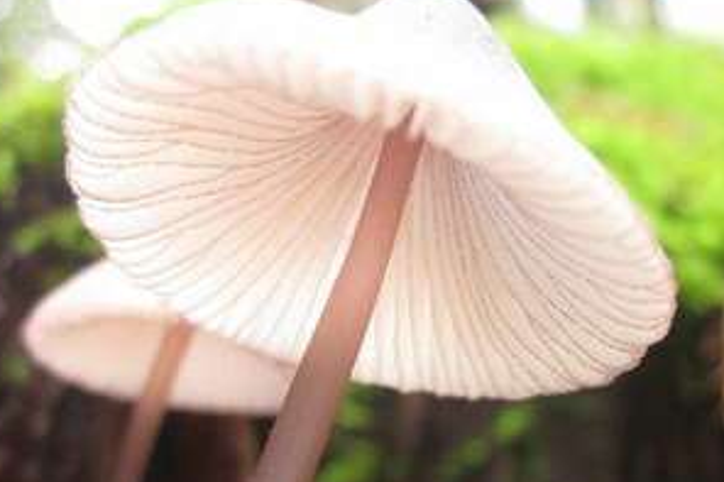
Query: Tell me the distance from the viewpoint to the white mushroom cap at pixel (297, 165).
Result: About 8.9 cm from the camera.
